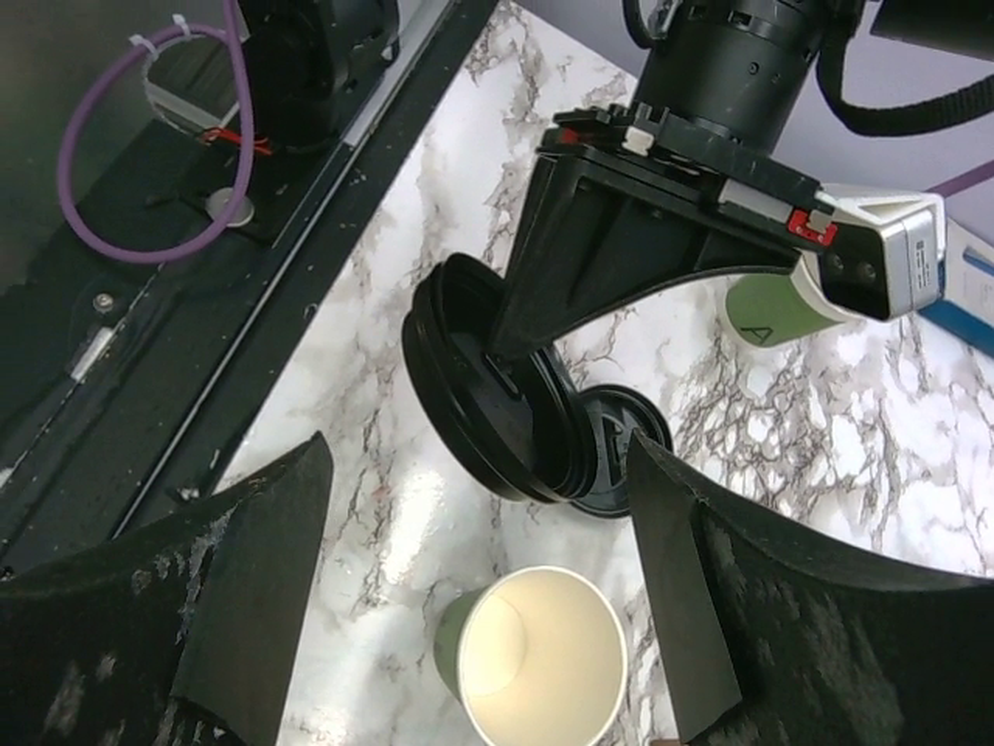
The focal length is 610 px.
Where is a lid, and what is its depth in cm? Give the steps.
Location: (618, 411)
Endpoints: (618, 517), (629, 390)
Apparent span = √((629 - 618)² + (517 - 390)²) = 127 px
Real span ≈ 9.0 cm
Depth = focal length × real span / apparent span = 610 × 9.0 / 127 = 43.2 cm
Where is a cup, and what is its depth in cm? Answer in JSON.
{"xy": [530, 645], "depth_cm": 38.9}
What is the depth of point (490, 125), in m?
0.524
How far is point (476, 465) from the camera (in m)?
0.177
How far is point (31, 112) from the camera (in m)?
0.396
